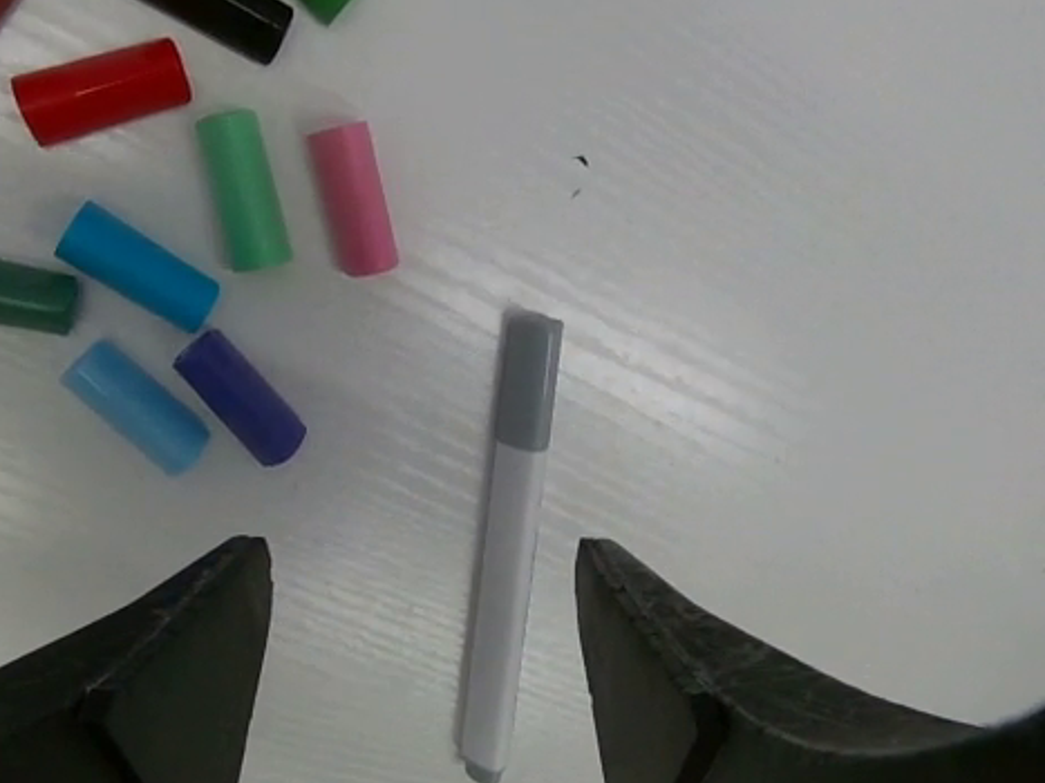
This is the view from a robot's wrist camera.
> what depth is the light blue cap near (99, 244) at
~16.5 centimetres
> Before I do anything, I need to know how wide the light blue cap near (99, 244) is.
~1.2 centimetres
